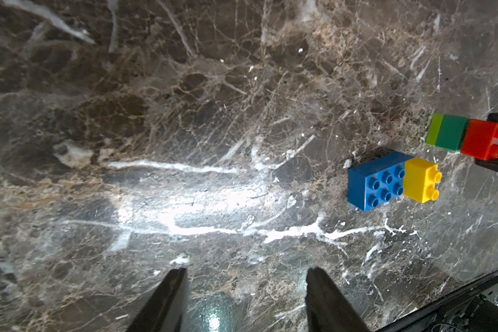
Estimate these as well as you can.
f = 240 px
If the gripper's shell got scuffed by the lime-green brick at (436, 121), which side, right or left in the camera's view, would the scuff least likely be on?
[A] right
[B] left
B
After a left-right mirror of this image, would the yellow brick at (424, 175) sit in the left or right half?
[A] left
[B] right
A
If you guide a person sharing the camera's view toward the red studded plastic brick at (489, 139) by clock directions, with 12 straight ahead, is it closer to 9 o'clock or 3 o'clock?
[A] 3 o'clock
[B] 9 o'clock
A
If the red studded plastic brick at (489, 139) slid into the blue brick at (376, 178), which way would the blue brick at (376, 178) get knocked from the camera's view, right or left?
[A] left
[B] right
A
